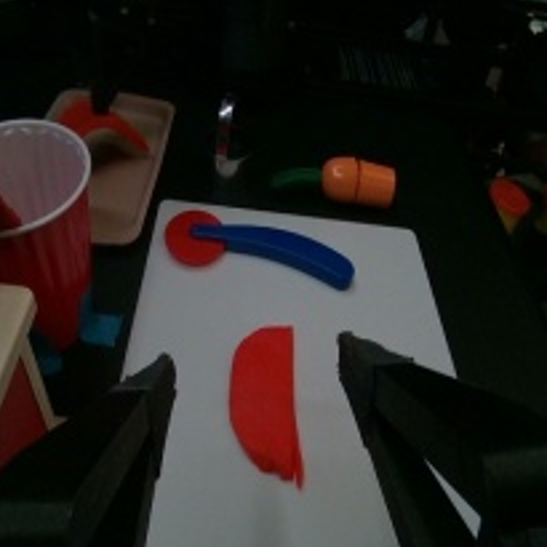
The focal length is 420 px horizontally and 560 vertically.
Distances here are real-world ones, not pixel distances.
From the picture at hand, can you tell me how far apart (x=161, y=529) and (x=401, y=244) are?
31.6cm

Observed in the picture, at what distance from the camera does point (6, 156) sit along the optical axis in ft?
1.013

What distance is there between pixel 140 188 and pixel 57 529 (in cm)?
40.7

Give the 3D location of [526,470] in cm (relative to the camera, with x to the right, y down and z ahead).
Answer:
(4.4, 2.6, 7.4)

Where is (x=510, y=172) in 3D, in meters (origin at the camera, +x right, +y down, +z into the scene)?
(0.414, -0.133, 0.757)

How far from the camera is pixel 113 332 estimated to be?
1.121 ft

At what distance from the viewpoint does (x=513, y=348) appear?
0.390m

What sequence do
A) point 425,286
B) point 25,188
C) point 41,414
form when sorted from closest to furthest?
point 41,414 → point 25,188 → point 425,286

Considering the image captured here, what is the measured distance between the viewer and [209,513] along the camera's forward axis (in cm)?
27.3

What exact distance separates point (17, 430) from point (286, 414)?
0.179 meters

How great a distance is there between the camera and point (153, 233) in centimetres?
41.2

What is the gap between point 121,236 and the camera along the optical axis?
0.399 metres

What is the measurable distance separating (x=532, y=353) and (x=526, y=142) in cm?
49.2

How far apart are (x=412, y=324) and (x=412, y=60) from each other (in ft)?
1.500

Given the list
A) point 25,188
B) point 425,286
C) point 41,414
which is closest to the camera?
point 41,414

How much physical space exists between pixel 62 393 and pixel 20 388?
8.9cm

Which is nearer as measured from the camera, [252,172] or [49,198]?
[49,198]

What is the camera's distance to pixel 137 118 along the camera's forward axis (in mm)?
521

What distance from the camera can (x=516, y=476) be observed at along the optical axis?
0.074 m

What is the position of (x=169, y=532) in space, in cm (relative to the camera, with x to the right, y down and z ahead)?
(-6.8, 12.7, 26.3)

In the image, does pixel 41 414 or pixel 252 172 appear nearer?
pixel 41 414

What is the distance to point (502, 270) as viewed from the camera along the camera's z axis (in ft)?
1.466
